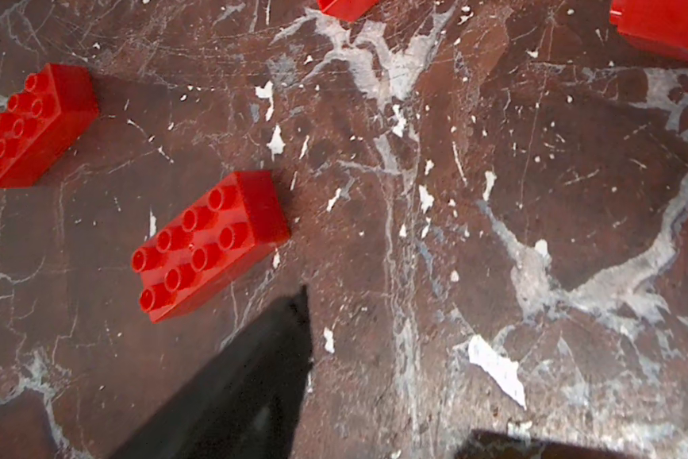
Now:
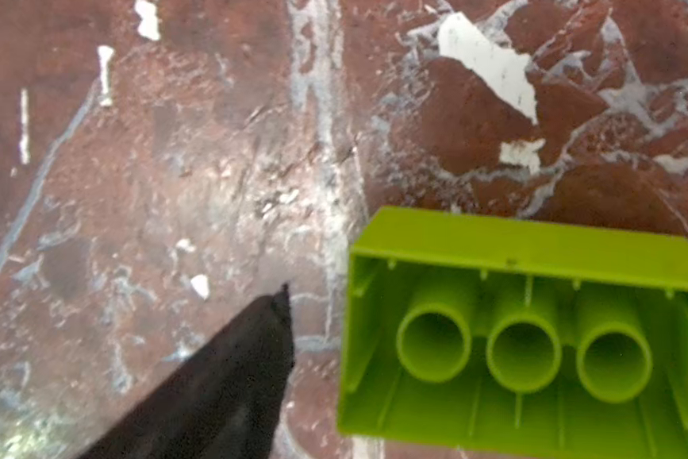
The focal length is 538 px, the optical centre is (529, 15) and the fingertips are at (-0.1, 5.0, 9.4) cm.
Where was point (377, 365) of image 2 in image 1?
out of view
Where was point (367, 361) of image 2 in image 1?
out of view
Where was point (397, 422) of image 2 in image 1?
out of view
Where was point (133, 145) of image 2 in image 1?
[322, 417]
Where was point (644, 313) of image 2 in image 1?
out of view
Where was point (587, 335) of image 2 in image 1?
out of view
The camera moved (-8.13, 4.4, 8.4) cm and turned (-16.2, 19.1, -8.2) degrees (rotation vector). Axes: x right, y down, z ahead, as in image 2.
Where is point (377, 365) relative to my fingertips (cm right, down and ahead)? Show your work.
Same point in image 1: out of view, so can't triangulate
Depth by eye ≈ 10.1 cm
Right of the camera ≈ -2.8 cm
Down from the camera ≈ 6.1 cm
Offset = (right, down, depth) - fingertips = (-2.8, 6.1, 10.1) - (-0.1, 5.0, 9.4) = (-2.7, 1.1, 0.7) cm
Would the fingertips close on that exact spot? maybe
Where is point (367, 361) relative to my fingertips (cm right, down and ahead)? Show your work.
Same point in image 1: out of view, so can't triangulate
Depth by eye ≈ 10.0 cm
Right of the camera ≈ -3.0 cm
Down from the camera ≈ 6.0 cm
Offset = (right, down, depth) - fingertips = (-3.0, 6.0, 10.0) - (-0.1, 5.0, 9.4) = (-2.9, 1.0, 0.6) cm
Would the fingertips close on that exact spot? maybe
